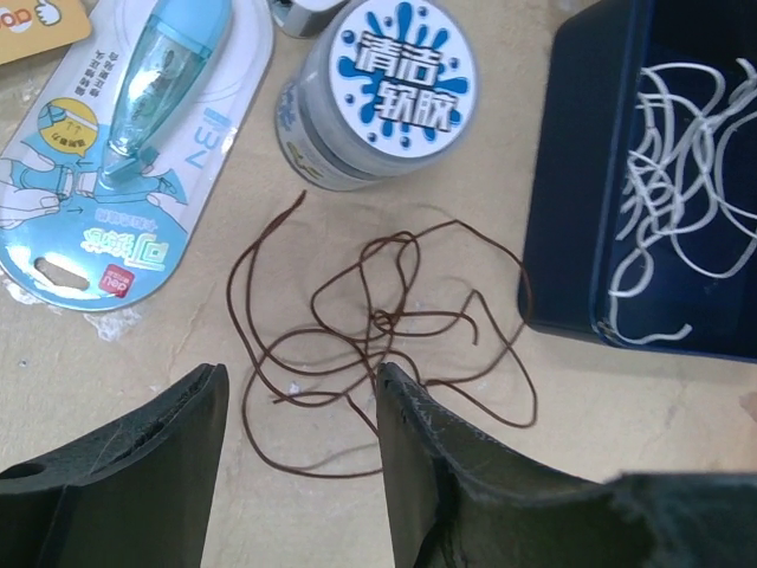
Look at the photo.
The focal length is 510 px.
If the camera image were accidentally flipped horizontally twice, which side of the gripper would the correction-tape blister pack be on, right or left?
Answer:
Left.
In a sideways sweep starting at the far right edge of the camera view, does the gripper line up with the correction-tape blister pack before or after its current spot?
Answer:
After.
